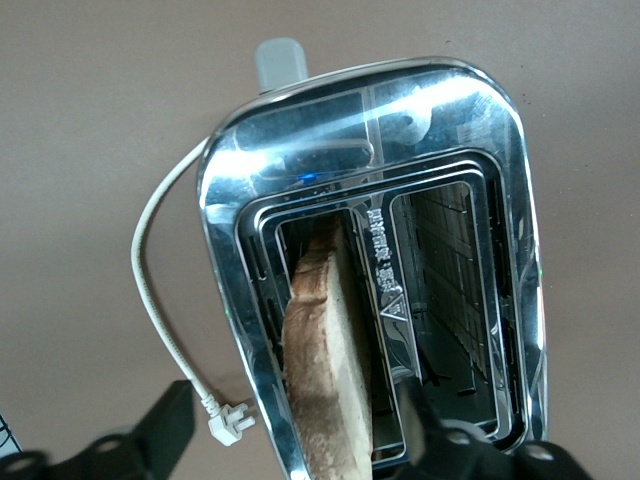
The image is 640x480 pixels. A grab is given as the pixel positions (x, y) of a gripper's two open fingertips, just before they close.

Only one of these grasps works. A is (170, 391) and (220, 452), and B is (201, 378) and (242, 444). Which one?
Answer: B

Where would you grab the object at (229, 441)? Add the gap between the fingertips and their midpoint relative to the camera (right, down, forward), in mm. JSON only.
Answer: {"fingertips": [[198, 432], [261, 398]], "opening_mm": 77, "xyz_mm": [-97, 177, 398]}

